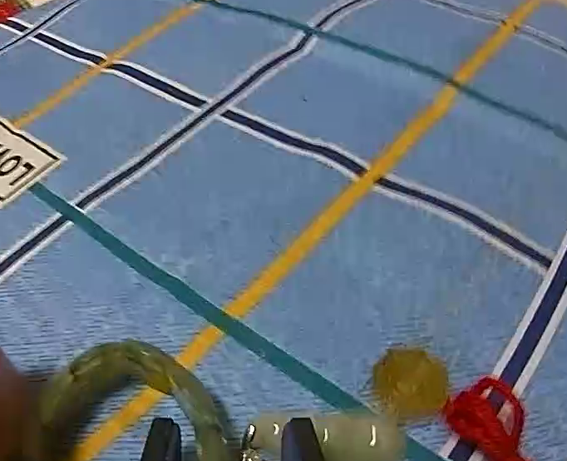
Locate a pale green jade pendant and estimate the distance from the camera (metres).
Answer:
(337, 435), 0.127 metres

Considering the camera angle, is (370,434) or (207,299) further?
(207,299)

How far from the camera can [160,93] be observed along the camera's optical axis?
233mm

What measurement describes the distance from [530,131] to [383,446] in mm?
152

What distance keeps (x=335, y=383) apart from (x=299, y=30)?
0.193m

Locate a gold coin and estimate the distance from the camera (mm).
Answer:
(410,381), 137 mm

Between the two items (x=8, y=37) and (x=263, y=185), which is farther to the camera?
(x=8, y=37)

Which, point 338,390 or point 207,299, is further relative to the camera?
point 207,299

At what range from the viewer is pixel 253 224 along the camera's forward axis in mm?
177

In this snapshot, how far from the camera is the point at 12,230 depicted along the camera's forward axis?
18.0 centimetres

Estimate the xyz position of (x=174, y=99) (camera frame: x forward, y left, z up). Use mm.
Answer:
(229, 49, 62)

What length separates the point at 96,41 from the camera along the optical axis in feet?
0.885

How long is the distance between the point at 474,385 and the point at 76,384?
11.3 cm

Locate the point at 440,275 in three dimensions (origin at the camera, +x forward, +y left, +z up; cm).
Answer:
(15.8, -5.0, -1.3)

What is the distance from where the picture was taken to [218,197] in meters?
0.186

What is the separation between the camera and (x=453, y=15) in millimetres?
267

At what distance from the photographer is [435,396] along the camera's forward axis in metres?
0.134

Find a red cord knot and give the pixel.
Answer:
[491,413]

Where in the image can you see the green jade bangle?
(138, 446)

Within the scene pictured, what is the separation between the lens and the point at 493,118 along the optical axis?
0.210 meters
